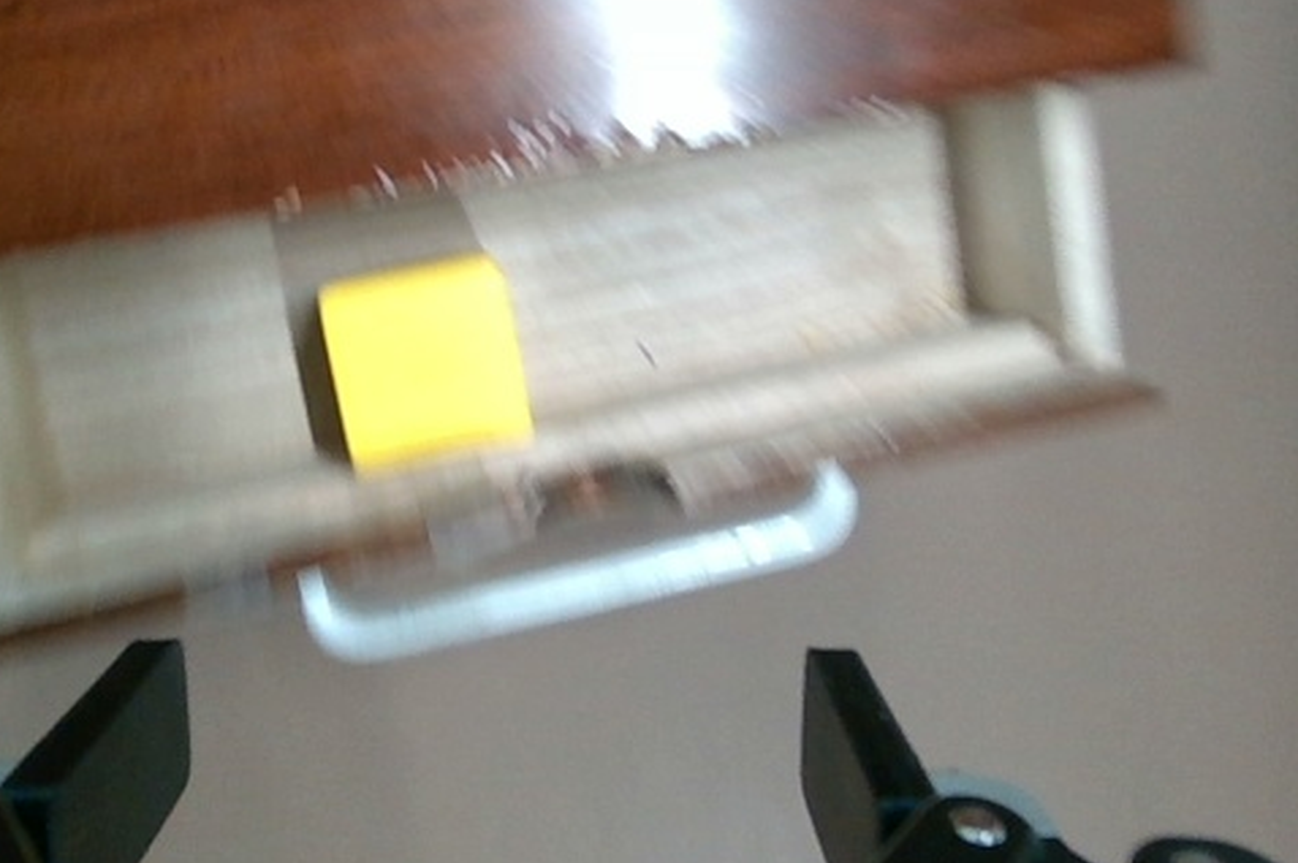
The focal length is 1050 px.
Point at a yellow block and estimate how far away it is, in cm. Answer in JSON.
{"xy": [419, 340], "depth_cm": 31.1}
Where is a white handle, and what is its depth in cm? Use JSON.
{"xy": [365, 625], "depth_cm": 30.2}
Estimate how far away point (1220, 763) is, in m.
0.54
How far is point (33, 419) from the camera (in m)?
0.31
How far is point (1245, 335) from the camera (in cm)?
52.9
